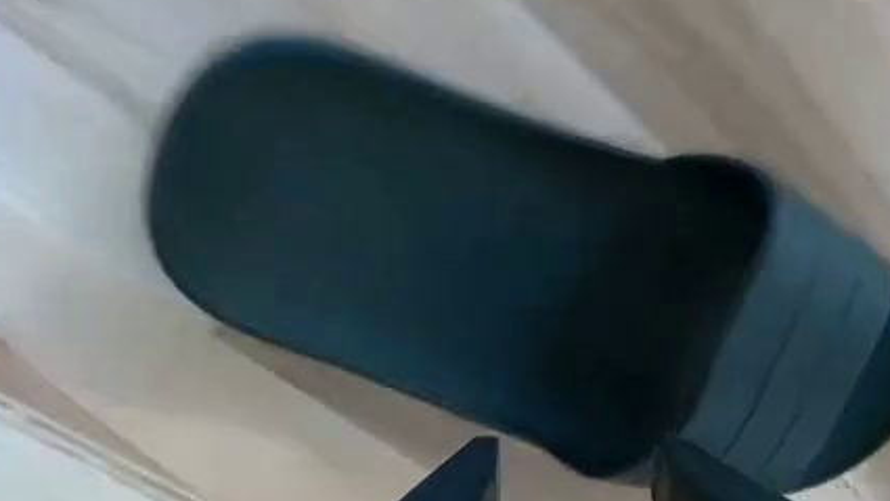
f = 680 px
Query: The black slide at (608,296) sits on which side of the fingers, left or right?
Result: right
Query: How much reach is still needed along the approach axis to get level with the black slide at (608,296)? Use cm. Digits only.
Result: 10.6
